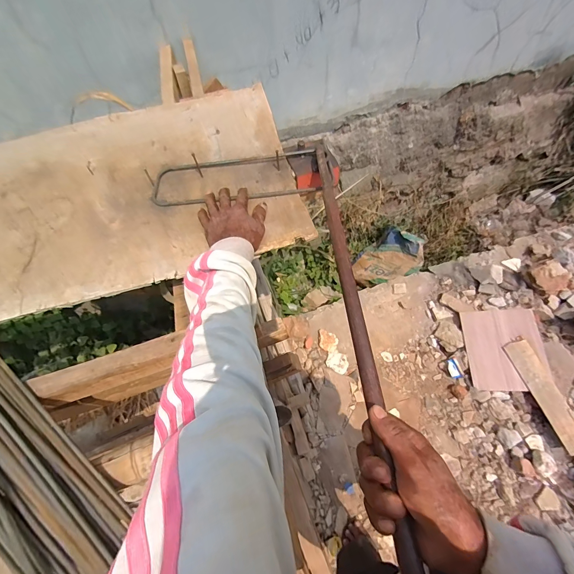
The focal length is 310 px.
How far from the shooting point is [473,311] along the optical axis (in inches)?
55.98

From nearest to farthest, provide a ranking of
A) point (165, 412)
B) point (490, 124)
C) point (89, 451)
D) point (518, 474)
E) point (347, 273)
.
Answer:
point (165, 412) → point (347, 273) → point (89, 451) → point (518, 474) → point (490, 124)

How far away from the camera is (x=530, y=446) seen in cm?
119.7

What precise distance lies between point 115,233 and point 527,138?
233.6cm

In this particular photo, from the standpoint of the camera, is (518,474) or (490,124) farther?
(490,124)

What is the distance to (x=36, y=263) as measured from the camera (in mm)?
542

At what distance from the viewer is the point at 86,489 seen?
1.239 feet

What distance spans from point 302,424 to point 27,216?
111.5cm

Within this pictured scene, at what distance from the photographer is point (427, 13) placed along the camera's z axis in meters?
1.254

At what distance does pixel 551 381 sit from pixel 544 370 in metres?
0.041

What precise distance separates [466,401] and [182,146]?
4.556 feet

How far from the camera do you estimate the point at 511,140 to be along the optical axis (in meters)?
1.859

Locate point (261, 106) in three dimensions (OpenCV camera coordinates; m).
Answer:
(-0.059, -0.416, 0.715)

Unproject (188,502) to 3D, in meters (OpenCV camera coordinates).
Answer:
(-0.062, 0.135, 0.195)

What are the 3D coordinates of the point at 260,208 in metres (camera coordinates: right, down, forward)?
(-0.047, -0.139, 0.549)

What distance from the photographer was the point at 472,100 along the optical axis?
1.654m

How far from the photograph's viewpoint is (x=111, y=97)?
807 millimetres

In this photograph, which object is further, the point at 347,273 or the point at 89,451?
the point at 89,451

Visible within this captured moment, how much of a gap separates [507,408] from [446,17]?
5.320 feet

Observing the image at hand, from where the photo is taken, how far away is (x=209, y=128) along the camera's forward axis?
2.287 ft

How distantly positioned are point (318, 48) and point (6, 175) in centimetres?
118.7

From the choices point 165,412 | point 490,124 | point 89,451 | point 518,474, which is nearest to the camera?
point 165,412

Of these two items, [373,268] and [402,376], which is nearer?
[402,376]
